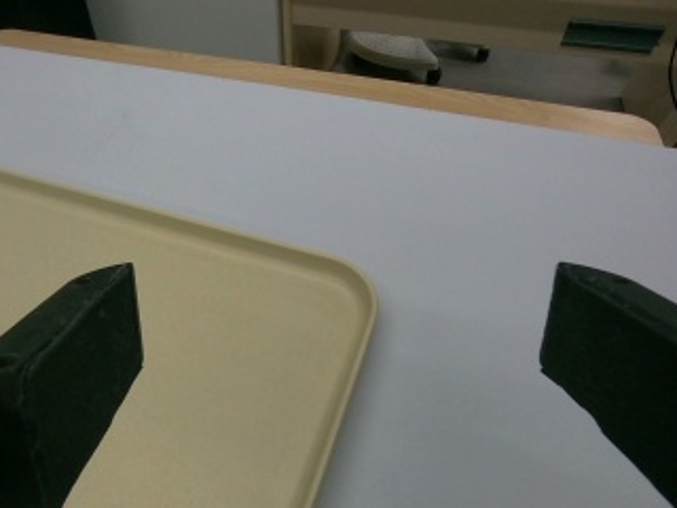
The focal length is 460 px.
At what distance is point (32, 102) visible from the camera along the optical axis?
397 millimetres

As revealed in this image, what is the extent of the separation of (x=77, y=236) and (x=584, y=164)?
13.93 inches

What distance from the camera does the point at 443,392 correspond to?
0.697 feet

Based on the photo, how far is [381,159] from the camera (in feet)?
1.14

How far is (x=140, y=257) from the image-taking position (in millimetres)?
260

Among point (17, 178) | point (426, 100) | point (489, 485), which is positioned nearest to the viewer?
point (489, 485)

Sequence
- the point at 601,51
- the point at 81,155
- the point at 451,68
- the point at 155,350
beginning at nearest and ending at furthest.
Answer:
1. the point at 155,350
2. the point at 81,155
3. the point at 601,51
4. the point at 451,68

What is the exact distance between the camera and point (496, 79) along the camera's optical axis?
6.087 ft

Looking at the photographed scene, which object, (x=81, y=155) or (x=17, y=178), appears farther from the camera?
(x=81, y=155)

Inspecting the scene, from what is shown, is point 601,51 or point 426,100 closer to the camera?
point 426,100

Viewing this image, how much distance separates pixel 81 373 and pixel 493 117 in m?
0.44

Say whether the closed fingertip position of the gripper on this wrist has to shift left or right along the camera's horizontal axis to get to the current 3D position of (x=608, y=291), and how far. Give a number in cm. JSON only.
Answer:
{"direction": "right", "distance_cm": 4.7}

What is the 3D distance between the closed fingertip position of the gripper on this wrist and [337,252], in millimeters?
161

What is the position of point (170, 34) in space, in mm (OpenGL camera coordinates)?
(-571, 744, -1510)

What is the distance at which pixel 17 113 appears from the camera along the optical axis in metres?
0.38

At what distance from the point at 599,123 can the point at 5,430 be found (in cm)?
50.0

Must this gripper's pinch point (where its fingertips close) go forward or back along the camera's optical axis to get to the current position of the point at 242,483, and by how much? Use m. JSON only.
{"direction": "forward", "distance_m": 0.063}

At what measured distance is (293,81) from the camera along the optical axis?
1.602 feet

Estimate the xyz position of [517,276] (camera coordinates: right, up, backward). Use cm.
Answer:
(9.9, -1.2, -26.7)

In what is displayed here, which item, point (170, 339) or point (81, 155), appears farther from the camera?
point (81, 155)

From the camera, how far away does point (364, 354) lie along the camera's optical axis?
0.23 meters

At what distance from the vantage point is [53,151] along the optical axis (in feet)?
1.12

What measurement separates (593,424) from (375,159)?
217 millimetres

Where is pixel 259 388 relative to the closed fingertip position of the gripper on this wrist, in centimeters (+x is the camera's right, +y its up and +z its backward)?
(-3.5, -5.4, -9.3)

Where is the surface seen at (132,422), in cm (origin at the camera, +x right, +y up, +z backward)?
(-8.9, -7.2, -19.0)

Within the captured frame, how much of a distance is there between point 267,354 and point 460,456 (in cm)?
9.4

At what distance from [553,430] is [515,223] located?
0.449 feet
